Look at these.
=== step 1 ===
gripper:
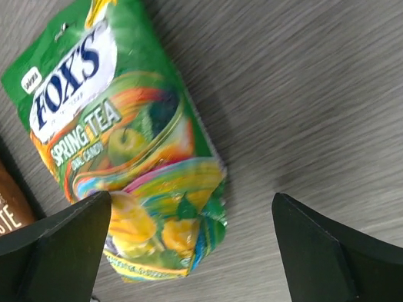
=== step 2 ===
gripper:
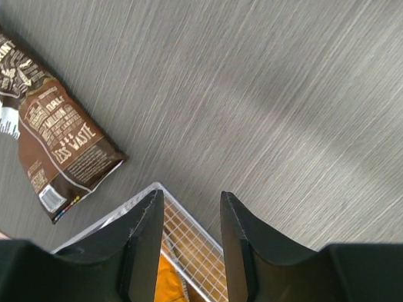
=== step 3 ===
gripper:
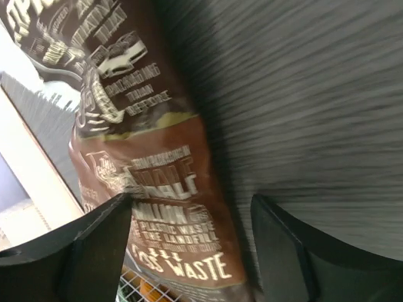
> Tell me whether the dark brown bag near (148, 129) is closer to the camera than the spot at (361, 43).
no
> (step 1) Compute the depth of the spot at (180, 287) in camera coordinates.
220 mm
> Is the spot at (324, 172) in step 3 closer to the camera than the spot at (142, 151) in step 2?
yes
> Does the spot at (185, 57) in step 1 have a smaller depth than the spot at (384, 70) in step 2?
yes
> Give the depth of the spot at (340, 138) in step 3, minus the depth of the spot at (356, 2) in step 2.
-164 mm
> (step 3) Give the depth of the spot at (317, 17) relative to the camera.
92 mm
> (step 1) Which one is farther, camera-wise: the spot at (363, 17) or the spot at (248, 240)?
the spot at (248, 240)
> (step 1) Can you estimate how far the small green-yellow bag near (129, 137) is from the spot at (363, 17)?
103 mm
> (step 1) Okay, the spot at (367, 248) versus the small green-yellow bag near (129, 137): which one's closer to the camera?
the spot at (367, 248)
